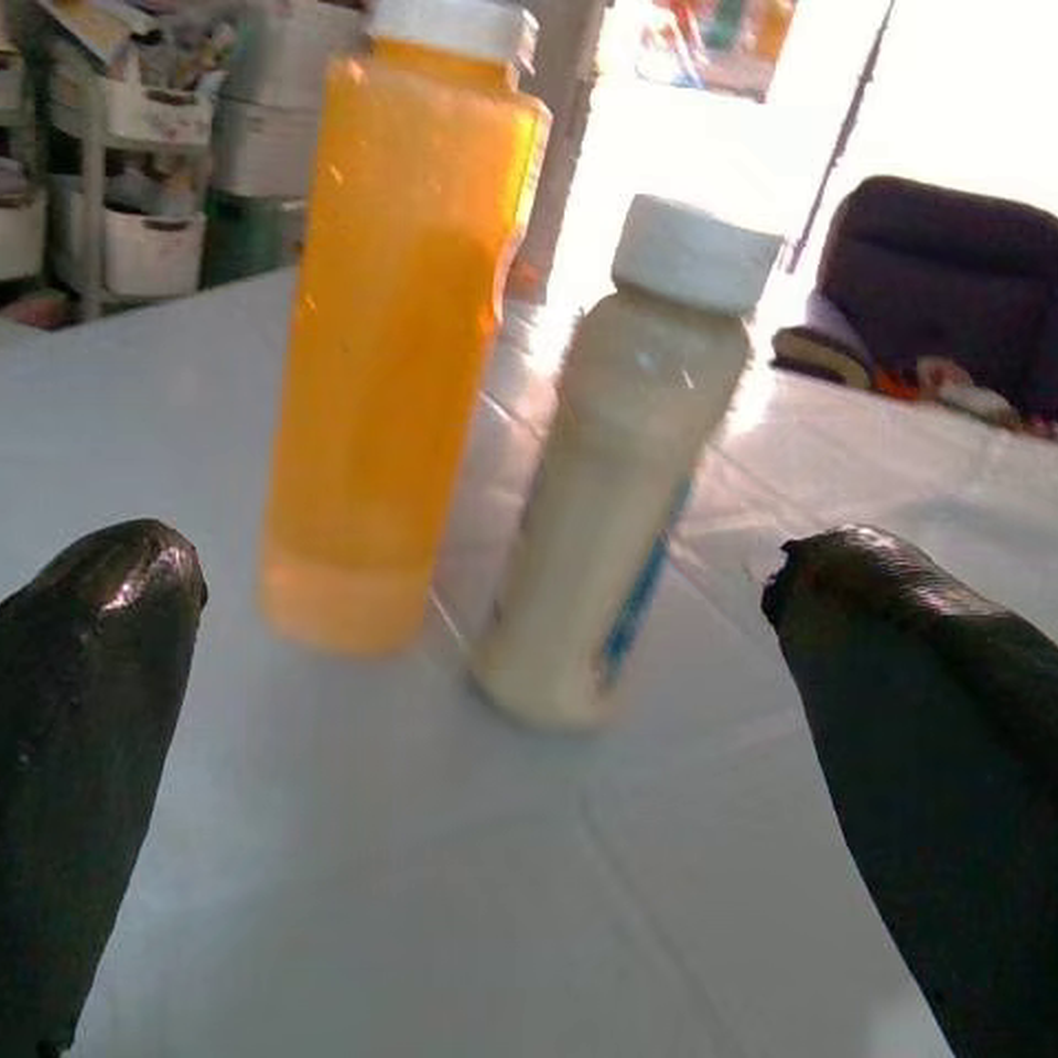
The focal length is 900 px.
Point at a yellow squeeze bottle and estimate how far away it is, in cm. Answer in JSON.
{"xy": [430, 148], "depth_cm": 20.1}
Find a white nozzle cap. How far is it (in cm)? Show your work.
Pixel: (684, 254)
Edges: (621, 234), (766, 280)
Apparent span = sqrt((766 - 621)**2 + (280 - 234)**2) = 152 px
Physical span ~ 3.3 cm
Depth = focal length * physical span / apparent span = 900 * 3.3 / 152 = 19.5 cm
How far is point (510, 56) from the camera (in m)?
0.207
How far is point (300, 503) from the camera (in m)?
0.244
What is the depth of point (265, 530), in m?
0.256
